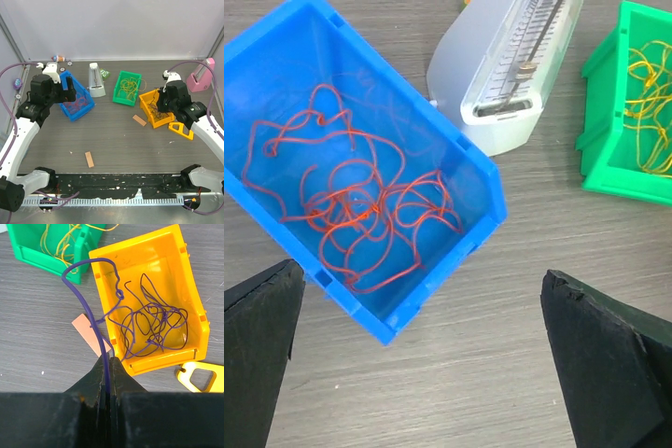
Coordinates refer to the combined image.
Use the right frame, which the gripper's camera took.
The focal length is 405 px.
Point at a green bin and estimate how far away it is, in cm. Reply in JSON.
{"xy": [603, 140], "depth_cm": 38.0}
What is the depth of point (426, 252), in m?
0.389
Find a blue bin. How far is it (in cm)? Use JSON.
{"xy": [267, 75], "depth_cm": 33.2}
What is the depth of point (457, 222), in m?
0.397
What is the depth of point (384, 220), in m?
0.388
